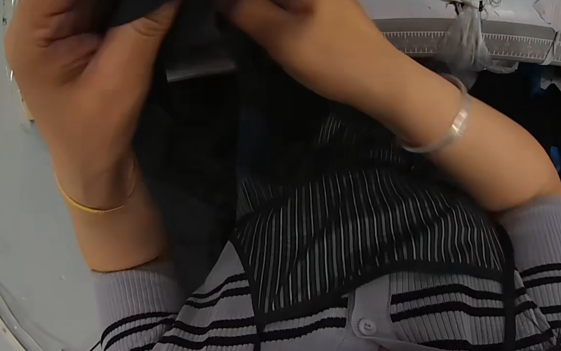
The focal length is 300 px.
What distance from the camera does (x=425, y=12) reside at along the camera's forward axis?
20.7 centimetres

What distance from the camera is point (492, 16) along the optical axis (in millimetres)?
182

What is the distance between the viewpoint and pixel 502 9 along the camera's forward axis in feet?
0.580

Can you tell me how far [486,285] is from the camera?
0.524 feet

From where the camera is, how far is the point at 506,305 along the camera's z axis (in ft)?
0.467

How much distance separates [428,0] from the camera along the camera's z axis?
20.2cm

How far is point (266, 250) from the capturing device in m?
0.231

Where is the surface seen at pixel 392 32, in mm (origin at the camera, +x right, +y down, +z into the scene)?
(99, -128, 231)

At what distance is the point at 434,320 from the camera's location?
0.150 meters

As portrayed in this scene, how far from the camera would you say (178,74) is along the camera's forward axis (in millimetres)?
320
